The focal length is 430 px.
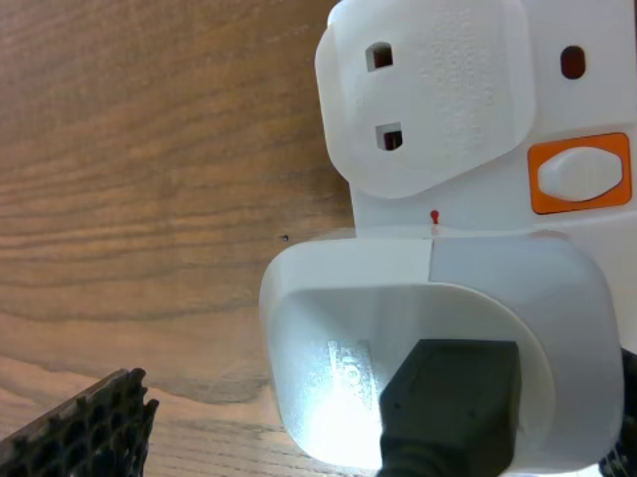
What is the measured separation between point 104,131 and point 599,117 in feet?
0.552

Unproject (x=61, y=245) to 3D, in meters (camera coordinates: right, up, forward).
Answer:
(-0.113, -0.003, 0.196)

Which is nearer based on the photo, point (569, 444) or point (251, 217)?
point (569, 444)

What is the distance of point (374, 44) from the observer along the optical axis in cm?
9.7

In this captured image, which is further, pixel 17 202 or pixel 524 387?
pixel 17 202

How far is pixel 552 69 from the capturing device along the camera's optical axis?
3.34 inches

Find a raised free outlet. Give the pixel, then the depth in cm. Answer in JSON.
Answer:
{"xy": [433, 92], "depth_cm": 9.3}

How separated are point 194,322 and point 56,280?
0.078 m

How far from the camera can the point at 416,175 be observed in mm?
98

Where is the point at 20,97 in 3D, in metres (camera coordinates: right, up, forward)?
(-0.127, 0.060, 0.189)

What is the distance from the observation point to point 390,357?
7.6 cm

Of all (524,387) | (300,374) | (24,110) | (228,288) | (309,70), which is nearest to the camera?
(524,387)

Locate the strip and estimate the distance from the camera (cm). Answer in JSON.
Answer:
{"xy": [599, 107], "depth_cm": 8.5}

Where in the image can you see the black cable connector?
[445,411]

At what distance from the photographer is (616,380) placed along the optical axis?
6.6 centimetres

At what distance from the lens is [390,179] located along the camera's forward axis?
101 millimetres

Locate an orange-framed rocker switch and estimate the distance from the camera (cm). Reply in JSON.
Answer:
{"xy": [580, 172], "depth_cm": 8.8}

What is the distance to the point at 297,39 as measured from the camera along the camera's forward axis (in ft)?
0.438

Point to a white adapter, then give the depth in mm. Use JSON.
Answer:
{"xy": [454, 318], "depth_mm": 70}

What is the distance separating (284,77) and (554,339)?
0.360 feet

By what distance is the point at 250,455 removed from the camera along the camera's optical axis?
0.174 metres

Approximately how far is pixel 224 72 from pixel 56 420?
4.47 inches
